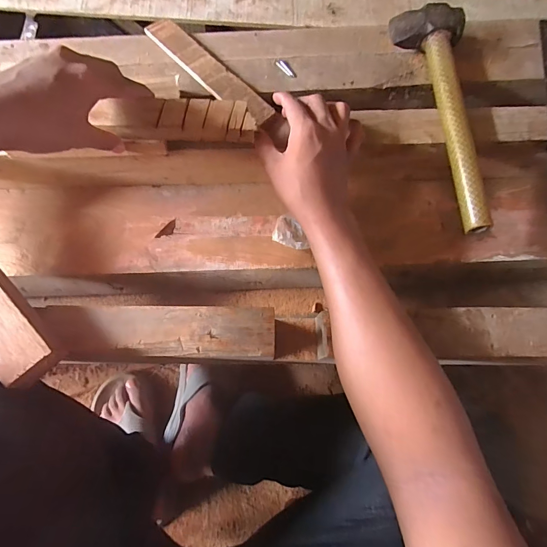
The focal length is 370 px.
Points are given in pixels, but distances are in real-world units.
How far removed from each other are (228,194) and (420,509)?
400mm

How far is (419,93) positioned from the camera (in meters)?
0.474

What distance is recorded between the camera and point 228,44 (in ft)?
1.566

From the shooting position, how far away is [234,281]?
18.18 inches

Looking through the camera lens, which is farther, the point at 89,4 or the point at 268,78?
the point at 89,4

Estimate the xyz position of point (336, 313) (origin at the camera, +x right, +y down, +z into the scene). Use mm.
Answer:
(59, 37, 347)

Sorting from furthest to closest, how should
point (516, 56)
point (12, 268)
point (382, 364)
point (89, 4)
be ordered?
point (89, 4)
point (516, 56)
point (12, 268)
point (382, 364)

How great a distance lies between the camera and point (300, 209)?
1.217ft

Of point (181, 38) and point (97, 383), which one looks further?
point (97, 383)

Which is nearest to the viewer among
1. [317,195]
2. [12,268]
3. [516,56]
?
[317,195]

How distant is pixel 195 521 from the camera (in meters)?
0.692

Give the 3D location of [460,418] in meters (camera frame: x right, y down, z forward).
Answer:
(0.145, 0.113, 0.291)

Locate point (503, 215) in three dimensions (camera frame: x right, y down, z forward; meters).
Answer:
(0.301, -0.076, 0.483)

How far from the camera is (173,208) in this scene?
484 mm

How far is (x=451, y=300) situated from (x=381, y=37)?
0.360 meters

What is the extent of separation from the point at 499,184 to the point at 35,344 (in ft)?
1.936

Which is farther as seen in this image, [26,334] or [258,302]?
[258,302]

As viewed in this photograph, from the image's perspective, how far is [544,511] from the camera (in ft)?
2.363

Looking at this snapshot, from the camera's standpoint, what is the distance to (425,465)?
0.282 meters

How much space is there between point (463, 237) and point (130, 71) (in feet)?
1.546

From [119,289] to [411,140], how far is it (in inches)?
15.94

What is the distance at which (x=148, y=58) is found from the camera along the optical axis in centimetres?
46.9

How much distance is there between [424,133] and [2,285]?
1.617 feet
